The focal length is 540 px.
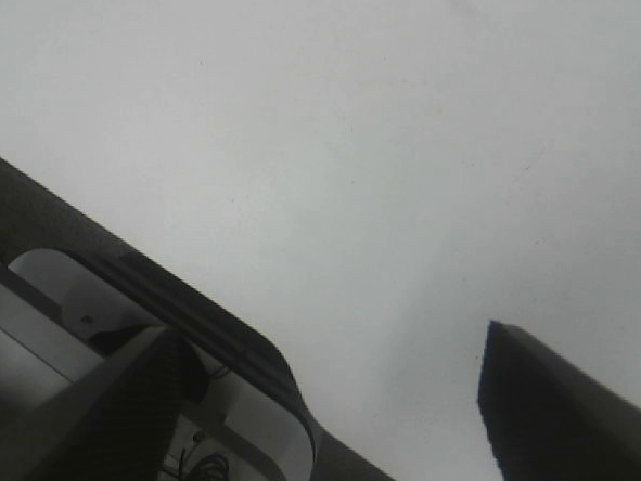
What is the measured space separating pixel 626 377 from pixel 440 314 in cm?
10.6

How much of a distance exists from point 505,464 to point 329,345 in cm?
22.1

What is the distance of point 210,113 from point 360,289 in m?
0.145

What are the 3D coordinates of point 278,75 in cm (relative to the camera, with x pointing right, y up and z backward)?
(-2.6, 10.3, -33.7)

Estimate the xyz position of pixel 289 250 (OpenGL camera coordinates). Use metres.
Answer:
(-0.019, -0.006, -0.332)

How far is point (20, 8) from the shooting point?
361 millimetres

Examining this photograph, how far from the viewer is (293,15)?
33.7cm

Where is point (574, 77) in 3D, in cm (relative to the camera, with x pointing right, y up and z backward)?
(14.8, 9.5, -31.4)

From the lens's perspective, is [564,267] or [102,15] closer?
[564,267]

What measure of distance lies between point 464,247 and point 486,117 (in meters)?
0.079

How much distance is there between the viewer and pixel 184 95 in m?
0.344

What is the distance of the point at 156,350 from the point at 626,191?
29.4cm

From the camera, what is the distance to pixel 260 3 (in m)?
0.339

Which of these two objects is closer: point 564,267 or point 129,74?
point 564,267

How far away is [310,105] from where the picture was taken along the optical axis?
33.4 centimetres

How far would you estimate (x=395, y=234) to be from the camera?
1.065ft

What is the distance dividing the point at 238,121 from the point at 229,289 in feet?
0.345

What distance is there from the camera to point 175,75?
34.5 cm

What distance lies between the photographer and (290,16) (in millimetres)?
337

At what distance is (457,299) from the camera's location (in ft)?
1.046
